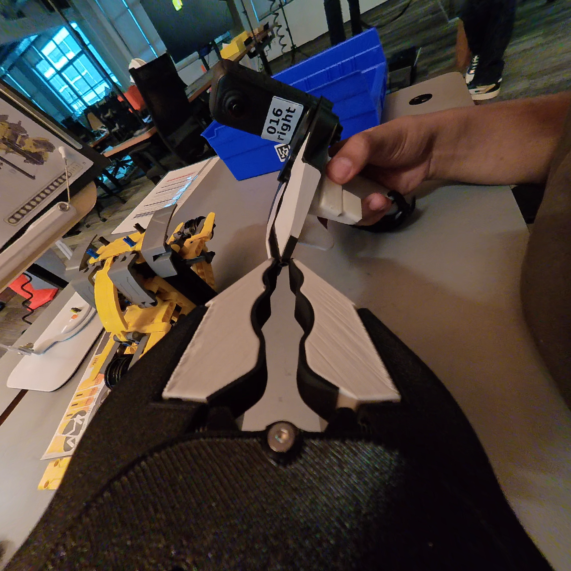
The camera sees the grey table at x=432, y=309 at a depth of 19 centimetres.
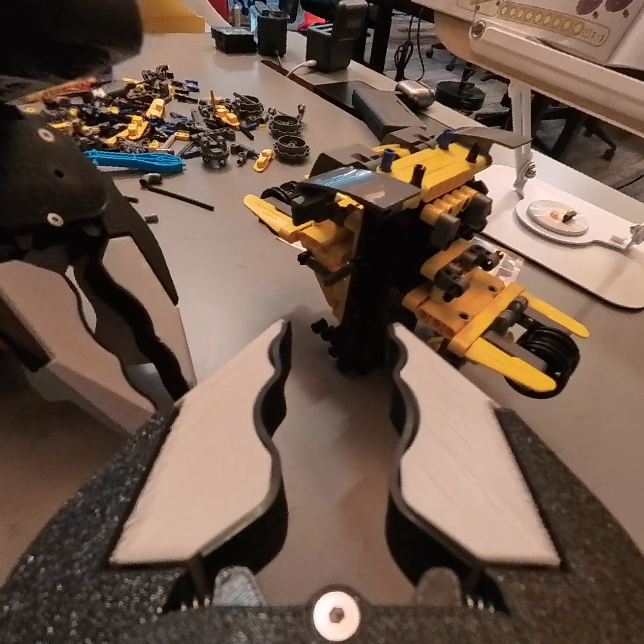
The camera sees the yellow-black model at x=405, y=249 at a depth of 19 centimetres.
